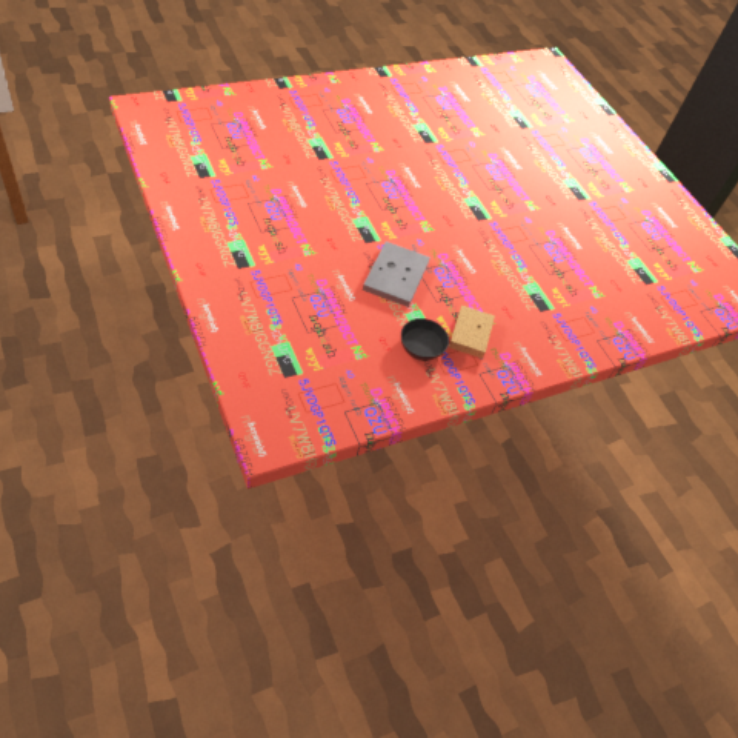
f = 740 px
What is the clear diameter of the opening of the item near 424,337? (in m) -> 0.065
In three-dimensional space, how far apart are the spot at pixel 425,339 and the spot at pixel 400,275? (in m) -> 0.114
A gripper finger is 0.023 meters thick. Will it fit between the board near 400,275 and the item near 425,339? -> Yes.
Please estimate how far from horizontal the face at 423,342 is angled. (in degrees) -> 0
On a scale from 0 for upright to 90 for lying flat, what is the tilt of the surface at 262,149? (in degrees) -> 90
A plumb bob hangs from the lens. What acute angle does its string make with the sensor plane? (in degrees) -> 53
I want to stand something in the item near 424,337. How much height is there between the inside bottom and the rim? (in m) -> 0.015
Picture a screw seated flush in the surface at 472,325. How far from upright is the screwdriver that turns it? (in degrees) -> 1
